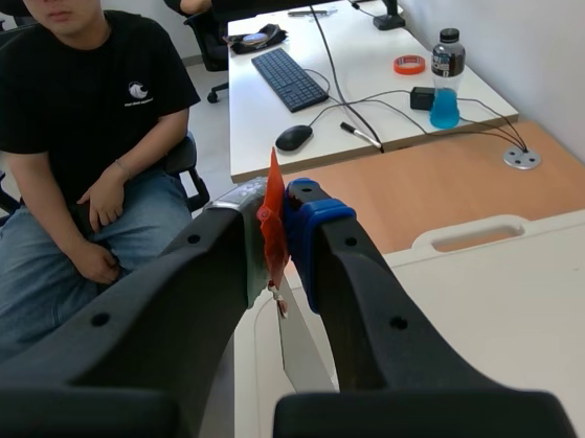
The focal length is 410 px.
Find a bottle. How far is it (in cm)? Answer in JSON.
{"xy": [449, 53], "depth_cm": 84.6}
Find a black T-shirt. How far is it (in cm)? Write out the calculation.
Pixel: (80, 106)
Edge pixels: (7, 151), (160, 26)
Size in the image = sqrt((160 - 7)^2 + (151 - 26)^2) = 198 px
Physical size ≈ 49.0 cm
Depth = focal length * physical size / size in the image = 410 * 49.0 / 198 = 101.5 cm
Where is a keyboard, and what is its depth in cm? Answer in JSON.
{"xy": [291, 83], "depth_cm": 120.5}
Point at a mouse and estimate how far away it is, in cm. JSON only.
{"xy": [295, 135], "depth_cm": 97.9}
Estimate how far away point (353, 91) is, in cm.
114.3
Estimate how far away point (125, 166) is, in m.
1.087
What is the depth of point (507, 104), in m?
1.003
